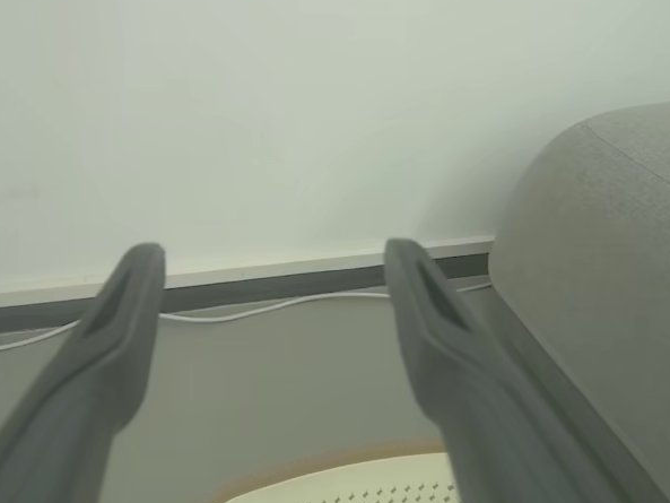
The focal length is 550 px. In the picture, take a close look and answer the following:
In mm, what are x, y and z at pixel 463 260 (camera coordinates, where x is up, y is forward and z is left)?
(-13, 896, -204)

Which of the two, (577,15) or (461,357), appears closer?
(461,357)

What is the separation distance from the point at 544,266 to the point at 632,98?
346 millimetres

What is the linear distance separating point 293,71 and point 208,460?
0.46m

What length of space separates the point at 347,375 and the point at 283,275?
172mm

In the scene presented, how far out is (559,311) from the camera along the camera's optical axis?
2.020 feet

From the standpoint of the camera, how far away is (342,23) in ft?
2.00

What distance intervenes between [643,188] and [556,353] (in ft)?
0.67

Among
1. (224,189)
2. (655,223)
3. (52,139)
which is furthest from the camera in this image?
(224,189)

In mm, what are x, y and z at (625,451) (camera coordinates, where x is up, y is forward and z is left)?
(-192, 557, -279)

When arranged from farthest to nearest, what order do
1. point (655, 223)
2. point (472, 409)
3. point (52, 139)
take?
point (52, 139)
point (655, 223)
point (472, 409)

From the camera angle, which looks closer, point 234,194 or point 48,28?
point 48,28

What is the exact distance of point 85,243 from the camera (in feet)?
2.28

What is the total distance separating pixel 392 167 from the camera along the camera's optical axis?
0.76m

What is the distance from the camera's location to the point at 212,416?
0.67 meters

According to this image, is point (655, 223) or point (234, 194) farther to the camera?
point (234, 194)

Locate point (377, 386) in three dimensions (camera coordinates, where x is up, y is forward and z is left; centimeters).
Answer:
(-17.4, 73.3, -5.5)

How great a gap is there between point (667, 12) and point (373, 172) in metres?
0.43

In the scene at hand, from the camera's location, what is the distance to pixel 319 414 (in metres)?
0.69

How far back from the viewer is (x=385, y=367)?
75.8 centimetres

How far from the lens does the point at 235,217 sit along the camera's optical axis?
73.7cm

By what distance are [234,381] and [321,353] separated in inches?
4.98

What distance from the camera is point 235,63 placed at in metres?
0.60
